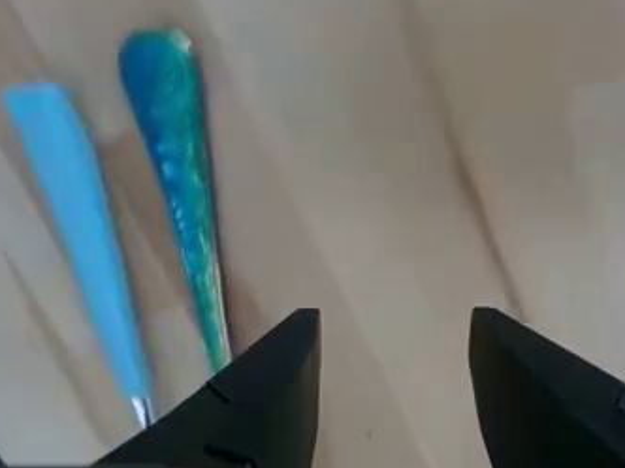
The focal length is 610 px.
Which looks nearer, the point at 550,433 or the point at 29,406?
the point at 550,433

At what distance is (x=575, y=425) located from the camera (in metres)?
0.065

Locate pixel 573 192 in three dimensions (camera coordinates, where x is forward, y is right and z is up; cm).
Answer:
(12.9, 5.6, 0.9)

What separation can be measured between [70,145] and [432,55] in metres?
0.091

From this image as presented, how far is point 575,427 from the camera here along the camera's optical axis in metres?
0.066

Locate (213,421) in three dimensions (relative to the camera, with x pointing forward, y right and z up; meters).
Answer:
(0.068, -0.011, -0.021)

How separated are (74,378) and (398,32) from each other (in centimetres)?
14.0

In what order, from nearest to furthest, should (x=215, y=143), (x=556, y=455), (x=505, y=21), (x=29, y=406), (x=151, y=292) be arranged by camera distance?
1. (x=556, y=455)
2. (x=505, y=21)
3. (x=215, y=143)
4. (x=151, y=292)
5. (x=29, y=406)

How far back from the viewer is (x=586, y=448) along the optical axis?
0.064 metres

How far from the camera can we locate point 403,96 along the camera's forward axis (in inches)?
5.24

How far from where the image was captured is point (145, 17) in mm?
144

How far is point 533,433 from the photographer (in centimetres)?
7.7

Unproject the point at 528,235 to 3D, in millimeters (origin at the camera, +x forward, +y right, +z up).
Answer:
(135, 48, 0)

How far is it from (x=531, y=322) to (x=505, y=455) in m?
0.061

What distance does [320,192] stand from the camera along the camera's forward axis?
0.147 metres

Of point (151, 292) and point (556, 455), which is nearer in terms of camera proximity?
point (556, 455)

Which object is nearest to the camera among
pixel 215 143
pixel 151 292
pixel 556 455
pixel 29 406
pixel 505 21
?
pixel 556 455

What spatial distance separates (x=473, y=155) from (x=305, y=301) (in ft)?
0.185

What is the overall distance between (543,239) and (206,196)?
0.264ft

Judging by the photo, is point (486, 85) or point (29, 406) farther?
point (29, 406)

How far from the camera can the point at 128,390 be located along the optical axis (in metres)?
0.181

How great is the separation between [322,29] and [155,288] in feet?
0.272

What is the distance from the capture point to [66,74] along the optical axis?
15.6 cm
